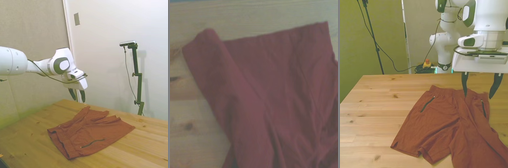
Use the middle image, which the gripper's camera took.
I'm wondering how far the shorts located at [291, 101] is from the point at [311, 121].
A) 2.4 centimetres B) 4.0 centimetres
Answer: B
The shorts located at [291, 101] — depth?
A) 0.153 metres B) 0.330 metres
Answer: B
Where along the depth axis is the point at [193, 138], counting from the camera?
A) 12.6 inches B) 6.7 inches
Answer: A
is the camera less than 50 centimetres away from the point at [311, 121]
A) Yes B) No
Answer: A
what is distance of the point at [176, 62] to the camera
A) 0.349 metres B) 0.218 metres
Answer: A
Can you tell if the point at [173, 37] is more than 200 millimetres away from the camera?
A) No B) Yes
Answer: B
